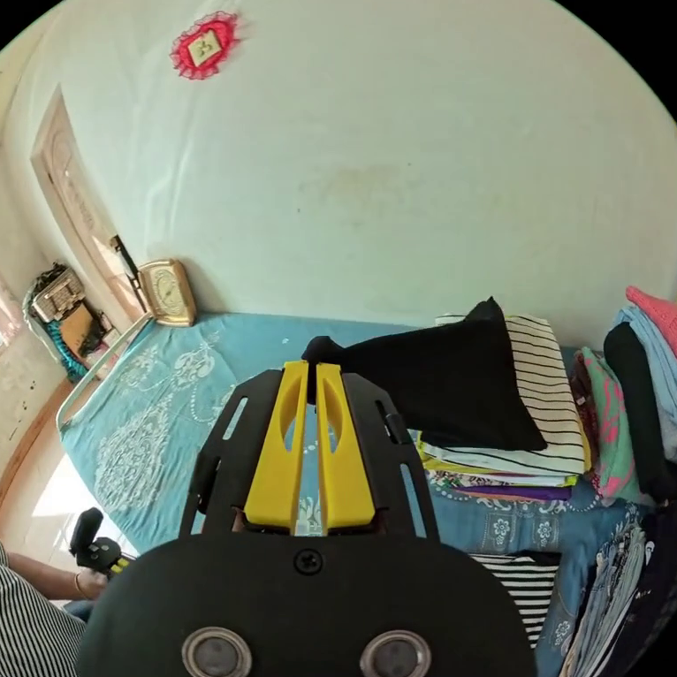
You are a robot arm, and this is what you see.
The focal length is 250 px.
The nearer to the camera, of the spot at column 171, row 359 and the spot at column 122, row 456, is the spot at column 122, row 456.
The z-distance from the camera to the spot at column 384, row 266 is 76.7 cm.
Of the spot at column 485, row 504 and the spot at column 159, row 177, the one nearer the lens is the spot at column 485, row 504.
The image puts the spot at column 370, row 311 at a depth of 89.4 cm.
